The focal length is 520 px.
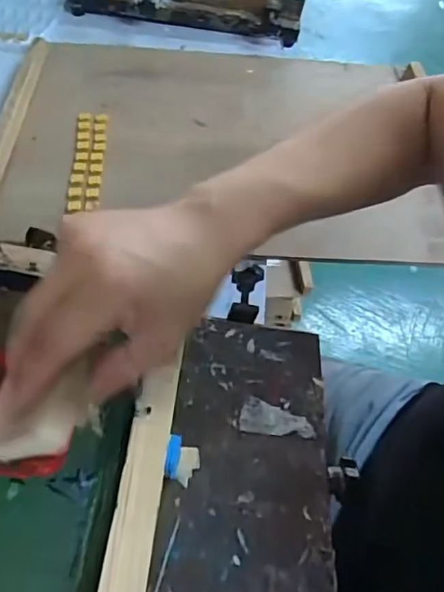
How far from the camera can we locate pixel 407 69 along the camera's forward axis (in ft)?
2.58

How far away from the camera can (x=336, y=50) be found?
2093mm

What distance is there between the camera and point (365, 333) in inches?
51.10

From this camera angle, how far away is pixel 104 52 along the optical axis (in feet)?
2.43

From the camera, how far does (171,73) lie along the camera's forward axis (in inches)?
29.14

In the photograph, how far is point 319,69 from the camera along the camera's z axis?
2.552 ft

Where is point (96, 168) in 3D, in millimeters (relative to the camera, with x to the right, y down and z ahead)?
(-154, -158, 616)

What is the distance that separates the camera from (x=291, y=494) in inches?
15.89

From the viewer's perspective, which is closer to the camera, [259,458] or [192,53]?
[259,458]

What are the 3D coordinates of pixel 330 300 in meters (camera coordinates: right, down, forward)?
(0.266, 0.000, 1.327)

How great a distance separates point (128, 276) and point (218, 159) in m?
0.43

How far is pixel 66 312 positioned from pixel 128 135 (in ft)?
1.45

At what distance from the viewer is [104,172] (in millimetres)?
609

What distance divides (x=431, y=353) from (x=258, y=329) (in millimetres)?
948

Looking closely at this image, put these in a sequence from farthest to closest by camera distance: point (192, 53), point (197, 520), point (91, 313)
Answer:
1. point (192, 53)
2. point (197, 520)
3. point (91, 313)

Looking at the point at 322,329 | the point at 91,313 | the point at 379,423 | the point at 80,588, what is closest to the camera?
the point at 91,313

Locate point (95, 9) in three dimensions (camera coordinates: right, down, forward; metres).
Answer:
(-0.208, -0.471, 0.784)

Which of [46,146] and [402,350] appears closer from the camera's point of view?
[46,146]

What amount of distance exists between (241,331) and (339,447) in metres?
0.18

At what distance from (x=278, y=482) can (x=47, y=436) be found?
18.2cm

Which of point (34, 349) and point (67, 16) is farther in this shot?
point (67, 16)

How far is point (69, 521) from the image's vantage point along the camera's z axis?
34.4cm

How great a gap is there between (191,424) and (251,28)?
0.67m
